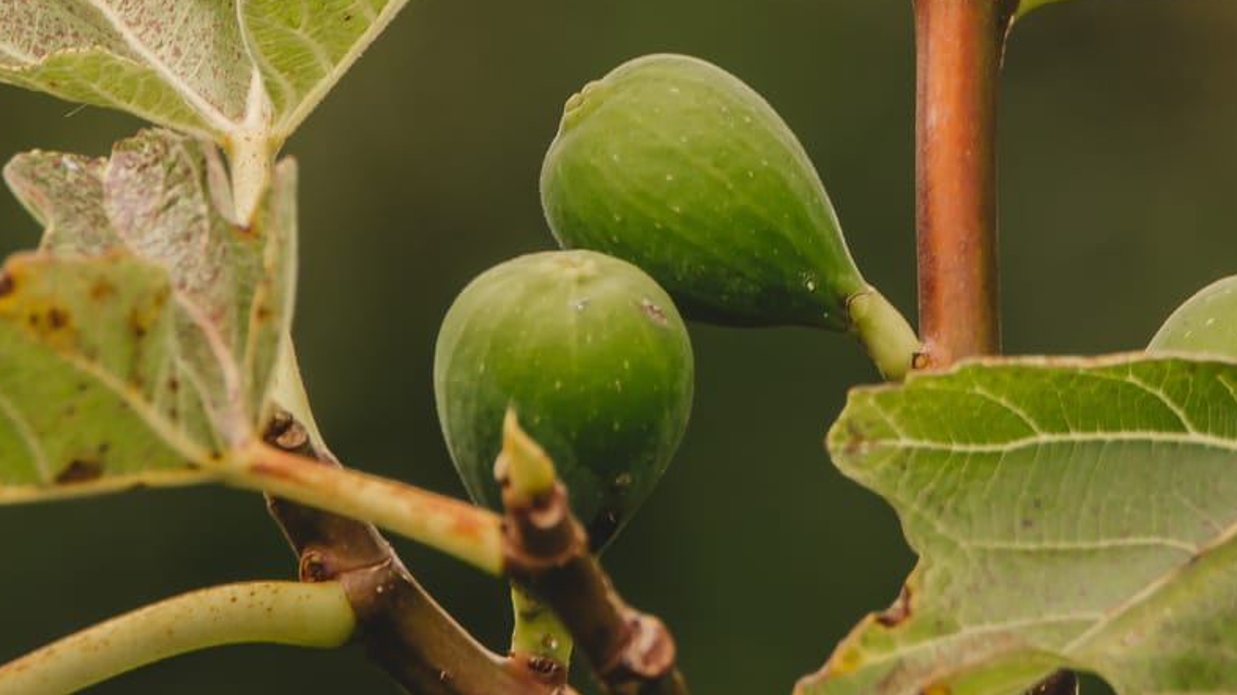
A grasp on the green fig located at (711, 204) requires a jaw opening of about 1 inch.
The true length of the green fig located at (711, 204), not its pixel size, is 2 inches.
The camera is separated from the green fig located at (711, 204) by 18 inches.
